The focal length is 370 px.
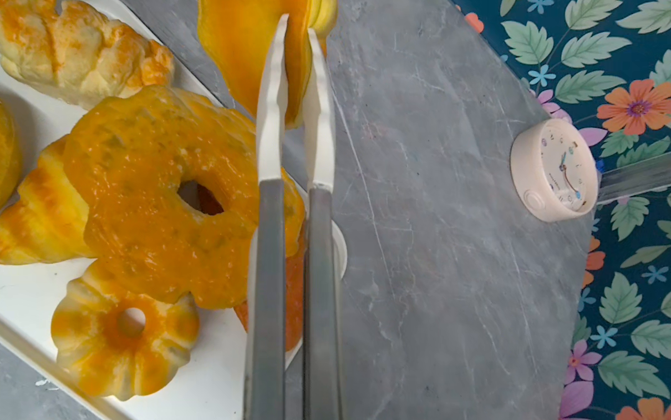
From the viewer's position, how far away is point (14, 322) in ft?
0.693

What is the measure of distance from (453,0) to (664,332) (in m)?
0.490

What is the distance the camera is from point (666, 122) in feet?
1.947

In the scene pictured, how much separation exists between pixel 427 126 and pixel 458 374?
10.22 inches

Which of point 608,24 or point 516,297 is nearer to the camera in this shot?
point 516,297

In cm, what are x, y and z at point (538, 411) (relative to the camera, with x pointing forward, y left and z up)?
(44.5, -23.0, -22.0)

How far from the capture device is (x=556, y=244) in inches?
21.26

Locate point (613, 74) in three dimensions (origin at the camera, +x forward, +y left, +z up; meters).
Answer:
(0.573, -0.370, 0.169)

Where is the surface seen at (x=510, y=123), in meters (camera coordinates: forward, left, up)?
(0.550, -0.231, 0.106)

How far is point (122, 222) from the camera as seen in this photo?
7.21 inches

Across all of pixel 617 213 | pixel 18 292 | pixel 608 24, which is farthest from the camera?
pixel 617 213

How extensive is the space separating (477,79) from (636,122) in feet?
0.861

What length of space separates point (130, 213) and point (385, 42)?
0.365 metres

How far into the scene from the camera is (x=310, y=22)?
0.147 metres

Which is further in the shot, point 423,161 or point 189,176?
point 423,161

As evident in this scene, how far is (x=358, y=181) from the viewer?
0.390 metres

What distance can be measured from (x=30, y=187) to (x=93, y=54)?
92 millimetres

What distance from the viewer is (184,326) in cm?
22.5

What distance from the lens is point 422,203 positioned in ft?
1.409

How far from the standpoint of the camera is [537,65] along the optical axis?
60.1 centimetres

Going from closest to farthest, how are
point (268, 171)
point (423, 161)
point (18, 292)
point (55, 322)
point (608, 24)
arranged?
point (268, 171)
point (55, 322)
point (18, 292)
point (423, 161)
point (608, 24)

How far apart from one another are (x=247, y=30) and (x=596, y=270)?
651 mm

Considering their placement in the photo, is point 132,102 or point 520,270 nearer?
point 132,102
